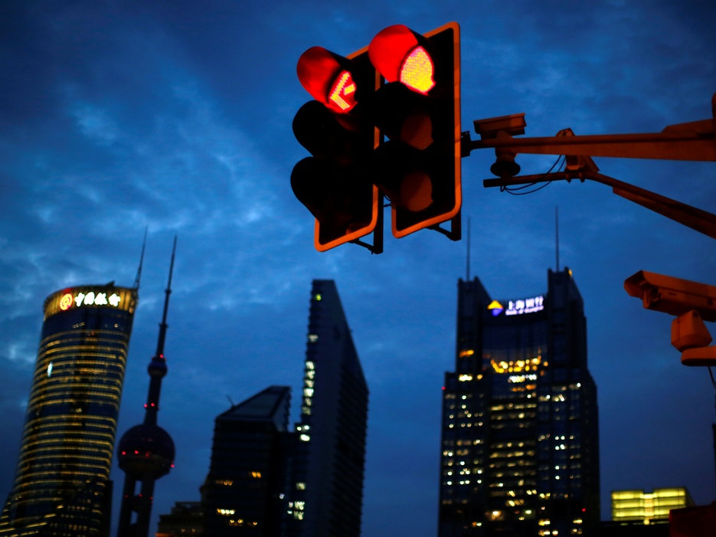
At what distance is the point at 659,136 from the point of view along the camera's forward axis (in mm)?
5973

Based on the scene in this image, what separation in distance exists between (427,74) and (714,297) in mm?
2556

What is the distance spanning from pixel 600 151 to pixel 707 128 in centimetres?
73

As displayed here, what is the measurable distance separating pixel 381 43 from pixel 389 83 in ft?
0.77

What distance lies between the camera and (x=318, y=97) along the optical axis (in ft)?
19.0

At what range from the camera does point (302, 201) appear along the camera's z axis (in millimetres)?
5966

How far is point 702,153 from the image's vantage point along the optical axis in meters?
5.96

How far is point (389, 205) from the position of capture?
592cm

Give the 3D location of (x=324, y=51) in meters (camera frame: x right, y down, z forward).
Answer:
(-0.21, -1.38, 5.70)

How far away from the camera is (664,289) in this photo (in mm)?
5953

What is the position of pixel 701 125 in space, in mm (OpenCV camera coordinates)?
(2328, -971, 6038)

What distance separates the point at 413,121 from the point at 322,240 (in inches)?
45.6

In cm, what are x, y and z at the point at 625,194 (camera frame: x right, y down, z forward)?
(190, -52, 633)

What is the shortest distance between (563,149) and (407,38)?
4.85 feet

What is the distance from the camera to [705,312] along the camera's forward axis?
6.14m

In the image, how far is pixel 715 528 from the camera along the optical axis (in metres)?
5.08

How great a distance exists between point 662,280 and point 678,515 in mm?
1528

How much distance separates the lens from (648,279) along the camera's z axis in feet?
19.4
